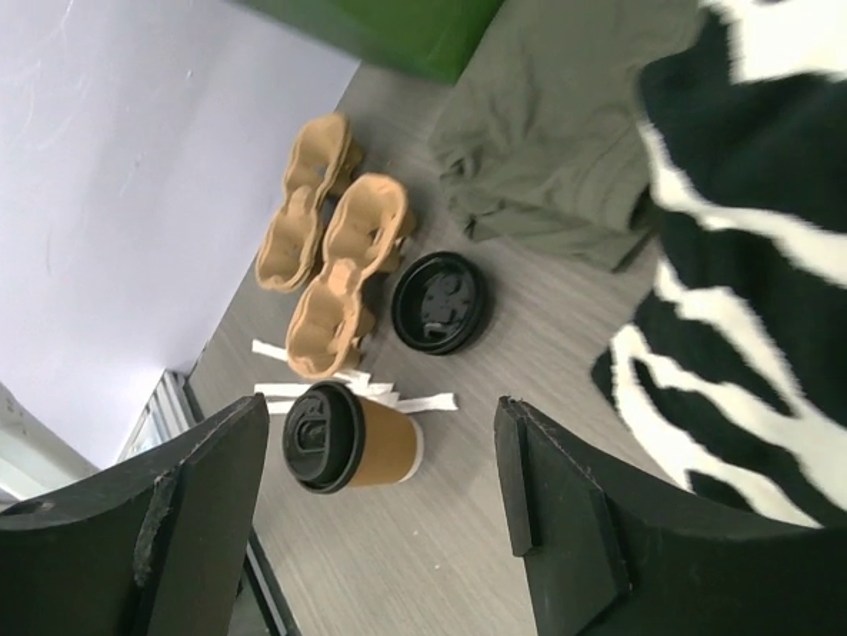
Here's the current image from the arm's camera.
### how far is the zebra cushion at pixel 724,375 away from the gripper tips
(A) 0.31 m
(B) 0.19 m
(B) 0.19 m

